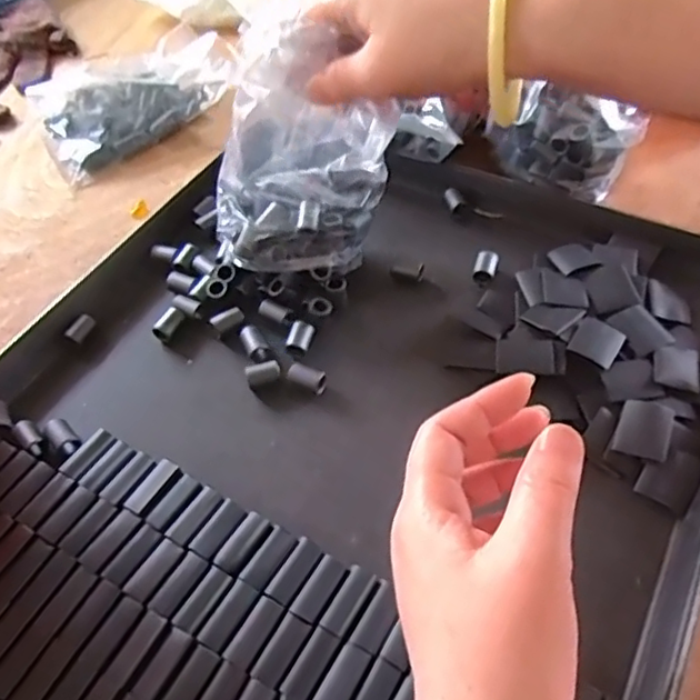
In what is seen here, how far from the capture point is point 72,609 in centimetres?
31.7

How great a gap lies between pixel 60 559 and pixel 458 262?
300mm

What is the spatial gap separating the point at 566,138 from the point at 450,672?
13.51 inches

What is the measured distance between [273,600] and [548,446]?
15.5 cm

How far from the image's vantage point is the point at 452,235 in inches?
19.12

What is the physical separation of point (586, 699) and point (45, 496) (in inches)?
10.98

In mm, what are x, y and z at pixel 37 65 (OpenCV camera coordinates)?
(-311, -283, 671)

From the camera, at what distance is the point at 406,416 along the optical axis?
389 mm

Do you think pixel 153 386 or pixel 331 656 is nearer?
pixel 331 656

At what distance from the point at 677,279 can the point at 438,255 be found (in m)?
0.155

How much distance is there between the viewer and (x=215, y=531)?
0.338 m

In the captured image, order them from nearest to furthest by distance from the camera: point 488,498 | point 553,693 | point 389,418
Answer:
1. point 553,693
2. point 488,498
3. point 389,418

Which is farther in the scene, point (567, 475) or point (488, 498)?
point (488, 498)

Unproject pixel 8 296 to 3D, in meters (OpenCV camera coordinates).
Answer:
(-0.242, -0.038, 0.477)

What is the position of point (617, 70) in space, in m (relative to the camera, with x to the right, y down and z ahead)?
(0.112, -0.118, 0.284)

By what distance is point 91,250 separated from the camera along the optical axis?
504 mm

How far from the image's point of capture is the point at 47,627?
313 mm

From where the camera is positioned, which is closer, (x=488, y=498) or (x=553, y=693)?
(x=553, y=693)

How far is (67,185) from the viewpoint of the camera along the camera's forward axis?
1.808ft

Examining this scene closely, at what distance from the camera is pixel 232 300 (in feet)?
1.425

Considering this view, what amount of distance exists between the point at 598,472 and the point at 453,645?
0.188 m

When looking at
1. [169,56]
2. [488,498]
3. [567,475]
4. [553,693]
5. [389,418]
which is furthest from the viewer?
[169,56]

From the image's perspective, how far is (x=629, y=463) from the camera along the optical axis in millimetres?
356
